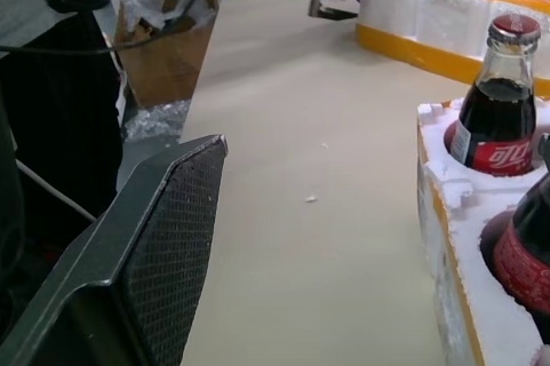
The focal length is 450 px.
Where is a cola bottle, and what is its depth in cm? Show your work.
Pixel: (494, 132)
Endpoints: (488, 173), (508, 14)
Size in pixels = sqrt((508 - 488)**2 + (173 - 14)**2) = 160 px
True size ~ 9.6 cm
Depth = focal length * true size / size in pixels = 450 * 9.6 / 160 = 27.0 cm
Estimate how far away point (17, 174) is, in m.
0.346
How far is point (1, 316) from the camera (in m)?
0.317
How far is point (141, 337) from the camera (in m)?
0.061
